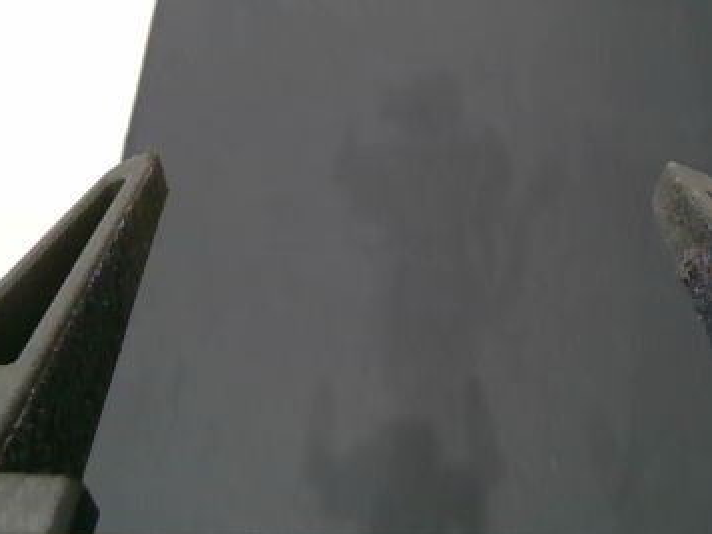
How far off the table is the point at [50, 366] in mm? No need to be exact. About 416 mm.
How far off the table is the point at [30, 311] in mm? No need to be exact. About 407 mm.
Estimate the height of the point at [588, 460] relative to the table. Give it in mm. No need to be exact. About 0 mm.
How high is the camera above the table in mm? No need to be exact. About 492 mm.
